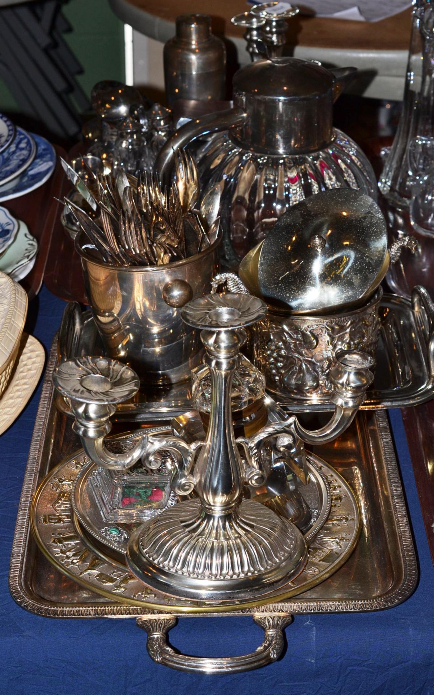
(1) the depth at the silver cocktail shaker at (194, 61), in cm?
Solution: I'd say 174.4 centimeters.
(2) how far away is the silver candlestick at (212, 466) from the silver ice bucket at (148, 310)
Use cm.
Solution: Approximately 25.4 centimeters.
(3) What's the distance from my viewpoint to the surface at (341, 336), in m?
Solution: Roughly 1.214 meters from the viewpoint.
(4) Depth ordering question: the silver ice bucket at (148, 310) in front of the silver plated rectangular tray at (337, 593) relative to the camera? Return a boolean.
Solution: False
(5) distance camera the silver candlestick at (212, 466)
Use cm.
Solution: It's roughly 102.5 centimeters from the lens.
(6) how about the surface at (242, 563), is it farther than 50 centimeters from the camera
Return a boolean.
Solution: True
